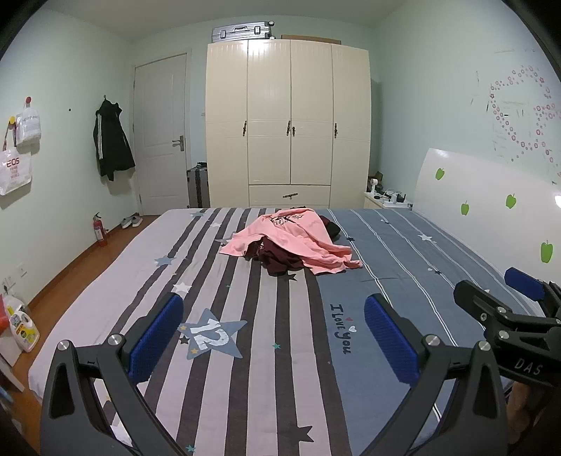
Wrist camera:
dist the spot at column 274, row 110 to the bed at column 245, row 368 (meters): 2.02
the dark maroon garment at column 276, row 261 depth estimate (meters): 0.83
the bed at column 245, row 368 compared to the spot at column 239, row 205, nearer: bed at column 245, row 368
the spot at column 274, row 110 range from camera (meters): 1.83
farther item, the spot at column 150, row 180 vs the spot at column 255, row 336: spot at column 150, row 180
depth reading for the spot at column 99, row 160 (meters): 1.69
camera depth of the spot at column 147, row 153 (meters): 2.40
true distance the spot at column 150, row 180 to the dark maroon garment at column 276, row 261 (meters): 2.57
